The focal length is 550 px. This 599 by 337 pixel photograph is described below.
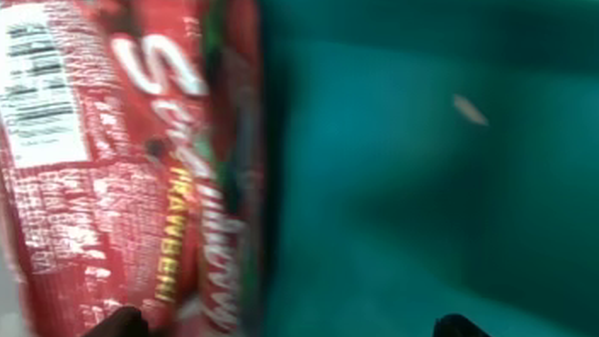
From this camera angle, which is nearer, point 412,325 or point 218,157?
point 218,157

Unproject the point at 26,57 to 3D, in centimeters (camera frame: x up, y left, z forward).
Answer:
(2.1, 5.3, 10.4)

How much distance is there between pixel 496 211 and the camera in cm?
10.9

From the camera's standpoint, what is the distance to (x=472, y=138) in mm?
108

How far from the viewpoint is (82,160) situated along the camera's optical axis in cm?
10.7

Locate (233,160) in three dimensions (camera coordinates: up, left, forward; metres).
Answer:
(0.001, 0.011, 0.095)

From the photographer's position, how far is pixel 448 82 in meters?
0.11

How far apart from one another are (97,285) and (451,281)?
2.85 inches

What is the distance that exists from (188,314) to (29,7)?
2.53 inches

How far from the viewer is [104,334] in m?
0.08

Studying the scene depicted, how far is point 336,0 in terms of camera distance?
0.11 m

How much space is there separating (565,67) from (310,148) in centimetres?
5.3

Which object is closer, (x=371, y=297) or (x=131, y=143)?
(x=131, y=143)

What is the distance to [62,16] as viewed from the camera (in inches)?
3.82

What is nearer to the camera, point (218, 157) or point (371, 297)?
point (218, 157)

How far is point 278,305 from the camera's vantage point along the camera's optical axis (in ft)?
0.43

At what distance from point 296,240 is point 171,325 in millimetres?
34

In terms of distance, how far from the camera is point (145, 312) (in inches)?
4.22

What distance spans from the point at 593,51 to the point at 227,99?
0.206ft

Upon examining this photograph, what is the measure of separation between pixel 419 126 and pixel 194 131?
47 mm

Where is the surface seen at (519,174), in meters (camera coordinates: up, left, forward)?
(-0.001, -0.042, 0.106)
